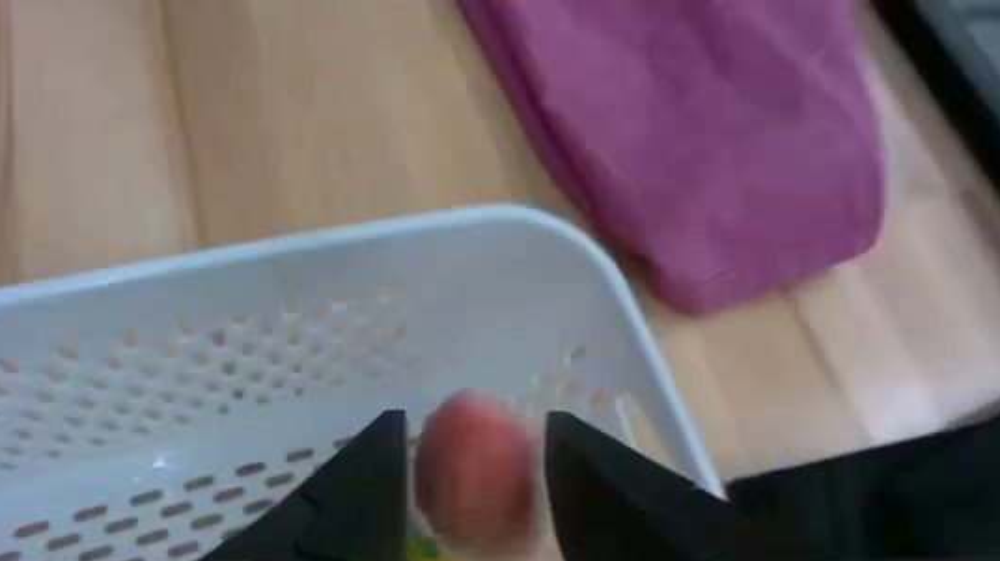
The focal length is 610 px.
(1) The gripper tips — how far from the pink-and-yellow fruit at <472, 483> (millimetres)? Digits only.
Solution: 10
